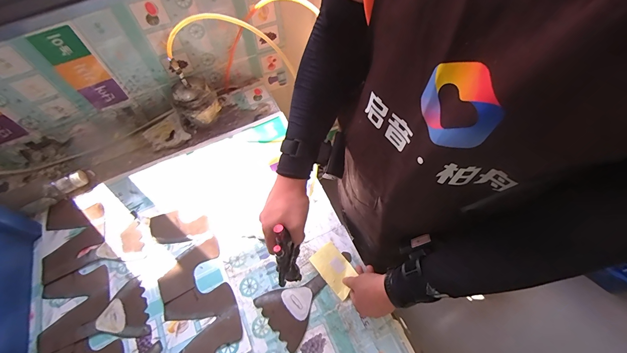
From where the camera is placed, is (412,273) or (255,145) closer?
(412,273)

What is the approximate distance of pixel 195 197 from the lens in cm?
73.4

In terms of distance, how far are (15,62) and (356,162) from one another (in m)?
0.742

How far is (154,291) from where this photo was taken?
63.3 centimetres

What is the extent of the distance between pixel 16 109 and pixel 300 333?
2.703ft

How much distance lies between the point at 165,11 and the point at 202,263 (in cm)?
57.4

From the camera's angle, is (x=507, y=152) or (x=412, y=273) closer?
(x=507, y=152)

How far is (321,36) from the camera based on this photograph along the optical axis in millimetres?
404

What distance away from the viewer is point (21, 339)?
615mm

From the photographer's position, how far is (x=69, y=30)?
0.611 meters

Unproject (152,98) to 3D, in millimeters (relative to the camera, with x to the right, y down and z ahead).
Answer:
(-443, -216, 806)

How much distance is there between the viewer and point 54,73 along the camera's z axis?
662 millimetres

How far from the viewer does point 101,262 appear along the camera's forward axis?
67.0 centimetres

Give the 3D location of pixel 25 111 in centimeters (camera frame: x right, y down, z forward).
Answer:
(-68.3, -15.5, 69.4)

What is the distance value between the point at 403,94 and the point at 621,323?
183.3 cm

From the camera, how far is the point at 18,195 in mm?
724

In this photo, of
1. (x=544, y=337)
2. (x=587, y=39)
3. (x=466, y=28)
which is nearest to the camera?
(x=587, y=39)

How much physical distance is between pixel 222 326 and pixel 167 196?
0.345 m

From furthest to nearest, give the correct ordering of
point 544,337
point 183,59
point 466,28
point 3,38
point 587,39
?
point 544,337
point 183,59
point 3,38
point 466,28
point 587,39

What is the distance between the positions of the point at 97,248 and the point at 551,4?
0.868 meters

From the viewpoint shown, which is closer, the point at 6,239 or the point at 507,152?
the point at 507,152

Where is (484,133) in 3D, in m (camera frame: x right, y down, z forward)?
(0.136, -0.034, 0.233)

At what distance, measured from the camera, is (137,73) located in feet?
2.422
